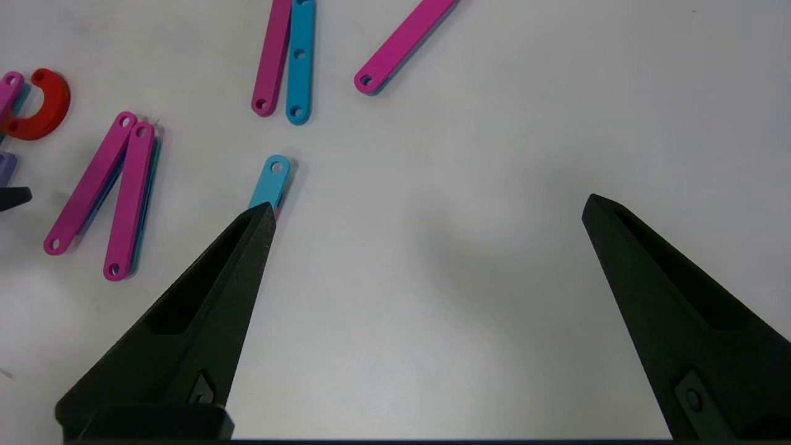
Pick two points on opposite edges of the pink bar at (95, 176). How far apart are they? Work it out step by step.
Physical size ≈ 12.8 cm
Edges: (51, 254), (132, 114)
Size in pixels = √((132 − 51)² + (254 − 114)²) = 162 px
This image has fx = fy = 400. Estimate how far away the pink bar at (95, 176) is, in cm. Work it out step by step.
Distance from the camera = focal length × physical size ÷ size in pixels = 400 × 12.8 ÷ 162 = 31.6 cm
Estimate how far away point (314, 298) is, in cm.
28.8
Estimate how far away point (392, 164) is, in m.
0.301
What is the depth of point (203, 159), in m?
0.326
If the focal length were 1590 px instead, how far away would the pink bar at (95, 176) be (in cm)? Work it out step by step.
Distance from the camera = focal length × physical size ÷ size in pixels = 1590 × 12.8 ÷ 162 = 125.6 cm
